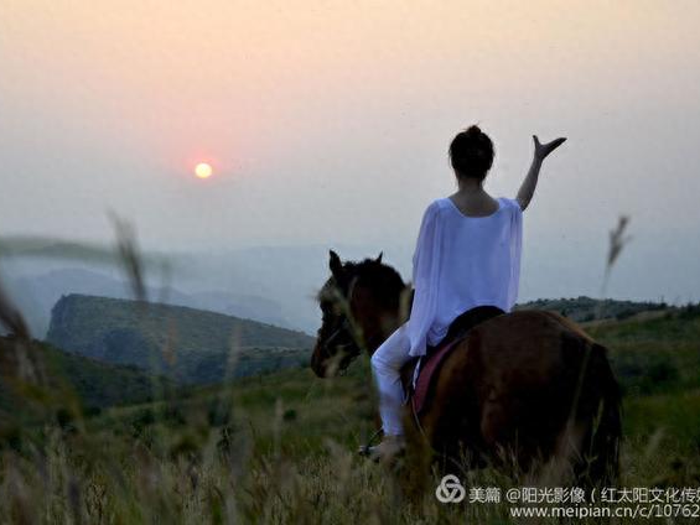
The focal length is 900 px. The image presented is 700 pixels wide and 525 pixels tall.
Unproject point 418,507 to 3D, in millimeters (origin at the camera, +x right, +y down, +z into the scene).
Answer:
(219, 786, 2911)

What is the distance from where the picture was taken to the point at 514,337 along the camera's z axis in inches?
189

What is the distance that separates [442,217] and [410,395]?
1.17 m

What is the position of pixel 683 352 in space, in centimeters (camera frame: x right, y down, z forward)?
(759, 205, 2069)

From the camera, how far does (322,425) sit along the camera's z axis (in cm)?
1756

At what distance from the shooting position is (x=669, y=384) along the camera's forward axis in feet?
52.1

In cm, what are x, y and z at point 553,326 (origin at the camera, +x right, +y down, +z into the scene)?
(106, 33, 474)

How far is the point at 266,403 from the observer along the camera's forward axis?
26055mm

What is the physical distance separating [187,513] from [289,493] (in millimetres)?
360

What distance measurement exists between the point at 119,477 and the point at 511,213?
4900 millimetres

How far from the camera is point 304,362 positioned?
1546 inches

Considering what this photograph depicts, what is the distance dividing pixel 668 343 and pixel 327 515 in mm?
22542

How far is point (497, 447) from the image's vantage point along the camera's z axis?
4.87m

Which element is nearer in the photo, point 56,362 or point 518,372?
point 56,362

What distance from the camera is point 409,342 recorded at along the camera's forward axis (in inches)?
239

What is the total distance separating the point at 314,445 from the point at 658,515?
9345mm

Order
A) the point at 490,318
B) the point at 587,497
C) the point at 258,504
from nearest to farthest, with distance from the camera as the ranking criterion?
the point at 258,504
the point at 587,497
the point at 490,318

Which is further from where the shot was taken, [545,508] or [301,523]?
[545,508]

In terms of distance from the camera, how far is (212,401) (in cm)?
188

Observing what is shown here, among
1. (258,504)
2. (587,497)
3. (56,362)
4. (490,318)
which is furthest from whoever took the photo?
(490,318)

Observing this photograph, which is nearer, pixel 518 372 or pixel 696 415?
pixel 518 372

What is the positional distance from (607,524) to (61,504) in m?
2.48

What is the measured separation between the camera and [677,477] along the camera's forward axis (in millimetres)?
3094
